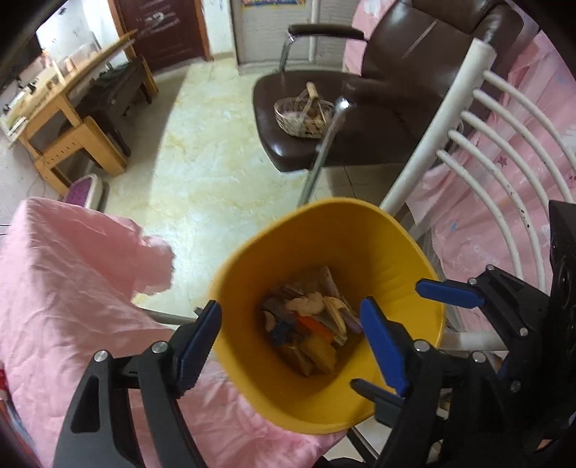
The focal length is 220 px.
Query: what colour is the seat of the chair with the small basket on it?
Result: The chair seat is dark brown.
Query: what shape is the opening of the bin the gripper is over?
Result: The bin's opening is round.
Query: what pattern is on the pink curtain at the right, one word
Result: Stars
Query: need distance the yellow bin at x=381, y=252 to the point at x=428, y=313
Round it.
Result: Straight line: 10 cm.
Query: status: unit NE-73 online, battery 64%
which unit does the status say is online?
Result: Unit NE-73
